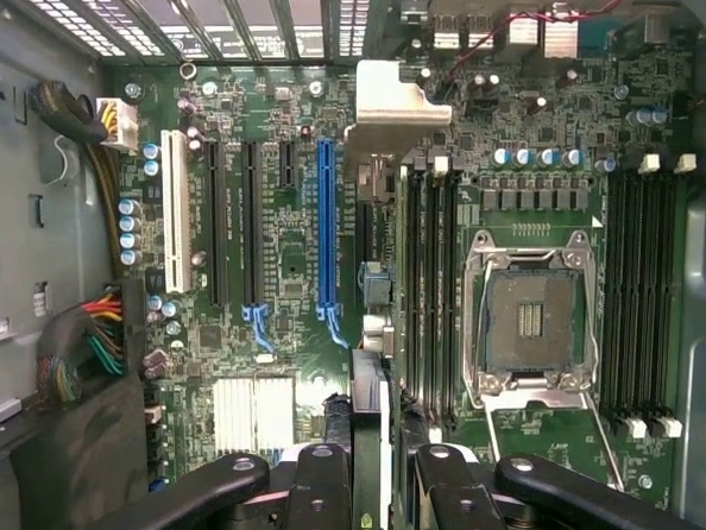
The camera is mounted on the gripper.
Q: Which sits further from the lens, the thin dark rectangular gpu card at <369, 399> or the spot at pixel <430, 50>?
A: It's the spot at pixel <430, 50>.
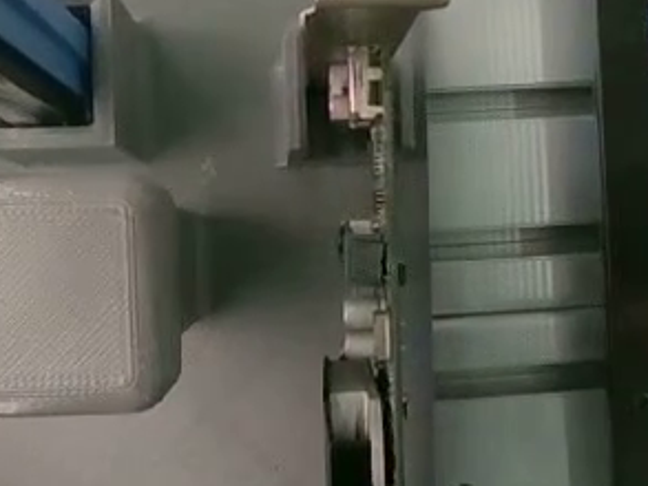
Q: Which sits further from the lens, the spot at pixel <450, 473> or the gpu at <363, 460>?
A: It's the spot at pixel <450, 473>.
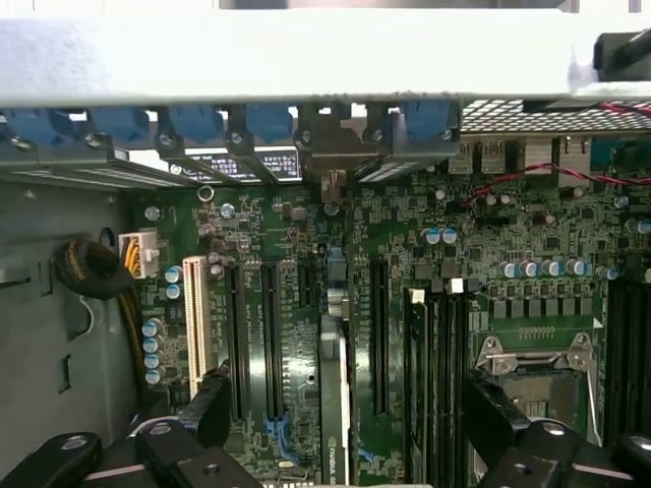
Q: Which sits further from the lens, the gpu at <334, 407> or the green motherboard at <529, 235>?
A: It's the green motherboard.
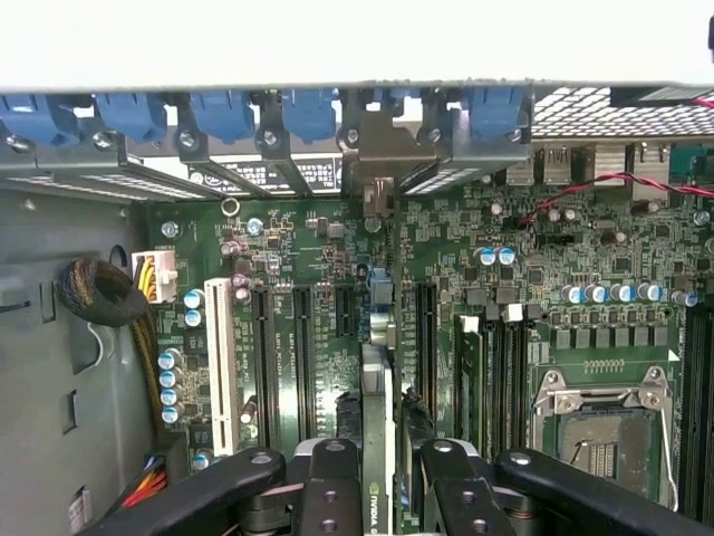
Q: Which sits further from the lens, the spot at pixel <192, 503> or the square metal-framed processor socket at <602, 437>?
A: It's the square metal-framed processor socket at <602, 437>.
